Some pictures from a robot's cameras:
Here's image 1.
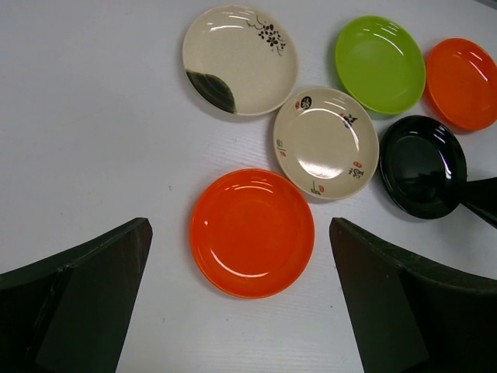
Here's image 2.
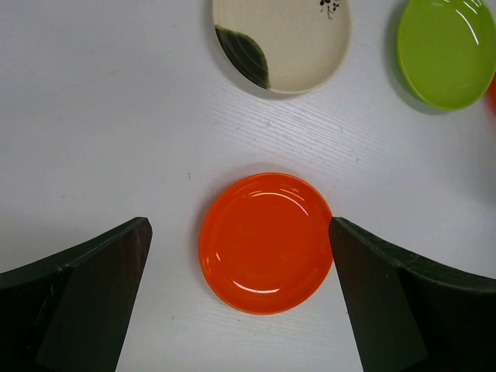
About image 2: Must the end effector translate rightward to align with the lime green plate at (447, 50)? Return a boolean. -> true
